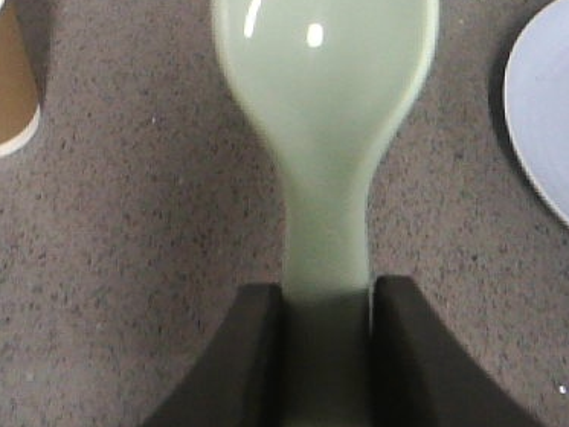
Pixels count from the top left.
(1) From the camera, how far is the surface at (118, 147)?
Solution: Approximately 48.9 cm
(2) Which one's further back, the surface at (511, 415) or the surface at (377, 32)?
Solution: The surface at (377, 32)
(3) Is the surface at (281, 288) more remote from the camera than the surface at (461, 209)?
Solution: No
